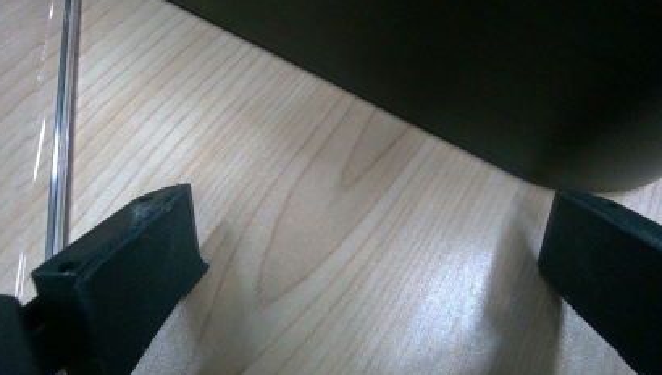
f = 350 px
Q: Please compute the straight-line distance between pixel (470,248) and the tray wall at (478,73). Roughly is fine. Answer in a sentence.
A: The vector from pixel (470,248) to the tray wall at (478,73) has a length of 0.05 metres.
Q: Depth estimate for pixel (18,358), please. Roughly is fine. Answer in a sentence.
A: Looking through the camera, pixel (18,358) is about 0.05 metres away.
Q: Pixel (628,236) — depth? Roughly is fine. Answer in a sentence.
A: The scene depth at pixel (628,236) is 0.06 metres.
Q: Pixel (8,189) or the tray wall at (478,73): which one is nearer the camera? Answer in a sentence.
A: From the camera's viewpoint, the closer of pixel (8,189) and the tray wall at (478,73) is the tray wall at (478,73).
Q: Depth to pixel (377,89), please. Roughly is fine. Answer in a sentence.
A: From the lens, pixel (377,89) is about 0.11 metres away.
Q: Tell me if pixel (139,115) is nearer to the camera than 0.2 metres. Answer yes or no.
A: Yes
